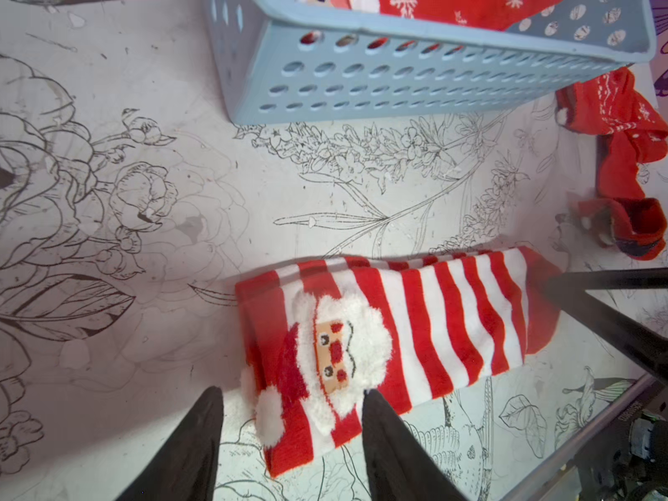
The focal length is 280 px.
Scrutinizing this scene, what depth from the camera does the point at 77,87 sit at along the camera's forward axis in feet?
0.371

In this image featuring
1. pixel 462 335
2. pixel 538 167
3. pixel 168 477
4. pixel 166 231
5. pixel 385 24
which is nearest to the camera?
pixel 168 477

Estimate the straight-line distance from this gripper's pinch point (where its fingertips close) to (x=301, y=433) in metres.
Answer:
0.048

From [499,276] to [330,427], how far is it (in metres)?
0.167

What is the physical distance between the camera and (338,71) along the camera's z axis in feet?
0.393

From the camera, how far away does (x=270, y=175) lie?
0.159 meters

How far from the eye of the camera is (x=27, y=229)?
3.99 inches

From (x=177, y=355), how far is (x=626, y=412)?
1.428ft

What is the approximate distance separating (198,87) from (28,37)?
0.072 meters

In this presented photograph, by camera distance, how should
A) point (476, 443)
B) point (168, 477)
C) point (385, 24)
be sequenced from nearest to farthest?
1. point (168, 477)
2. point (385, 24)
3. point (476, 443)

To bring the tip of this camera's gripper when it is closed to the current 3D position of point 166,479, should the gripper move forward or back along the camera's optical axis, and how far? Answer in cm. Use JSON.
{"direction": "back", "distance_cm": 3.9}

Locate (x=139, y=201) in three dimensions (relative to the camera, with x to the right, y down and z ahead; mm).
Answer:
(-94, -22, 124)

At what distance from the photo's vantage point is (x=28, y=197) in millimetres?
102

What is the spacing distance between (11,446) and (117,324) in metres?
0.055

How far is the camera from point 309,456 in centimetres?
13.2

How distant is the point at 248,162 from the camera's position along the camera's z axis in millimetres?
153

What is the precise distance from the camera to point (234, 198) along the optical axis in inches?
5.80

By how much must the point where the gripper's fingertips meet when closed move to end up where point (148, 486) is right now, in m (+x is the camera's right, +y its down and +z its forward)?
(-0.025, -0.003, -0.041)

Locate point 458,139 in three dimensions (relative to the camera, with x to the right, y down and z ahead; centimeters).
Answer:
(10.0, -8.6, 24.7)

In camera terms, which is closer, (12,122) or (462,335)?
(12,122)

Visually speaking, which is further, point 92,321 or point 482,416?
point 482,416

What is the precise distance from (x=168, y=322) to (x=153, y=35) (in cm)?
13.8

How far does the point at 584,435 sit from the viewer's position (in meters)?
0.298

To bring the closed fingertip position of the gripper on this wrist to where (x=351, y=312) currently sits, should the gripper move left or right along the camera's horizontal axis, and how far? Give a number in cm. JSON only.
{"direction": "right", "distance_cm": 2.2}

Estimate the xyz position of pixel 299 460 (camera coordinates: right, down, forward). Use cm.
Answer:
(-1.7, 9.1, 13.0)

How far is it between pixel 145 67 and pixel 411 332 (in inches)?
7.88
